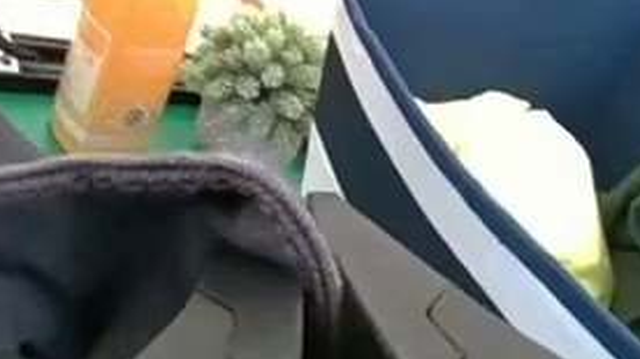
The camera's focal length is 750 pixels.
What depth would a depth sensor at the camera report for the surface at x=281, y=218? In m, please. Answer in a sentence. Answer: Relative to the camera, the surface at x=281, y=218 sits at a depth of 0.09 meters.
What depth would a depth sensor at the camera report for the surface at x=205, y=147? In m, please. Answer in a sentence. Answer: Relative to the camera, the surface at x=205, y=147 sits at a depth of 0.66 meters.
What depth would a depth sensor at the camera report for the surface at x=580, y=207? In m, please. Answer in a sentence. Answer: Relative to the camera, the surface at x=580, y=207 sits at a depth of 0.49 meters.
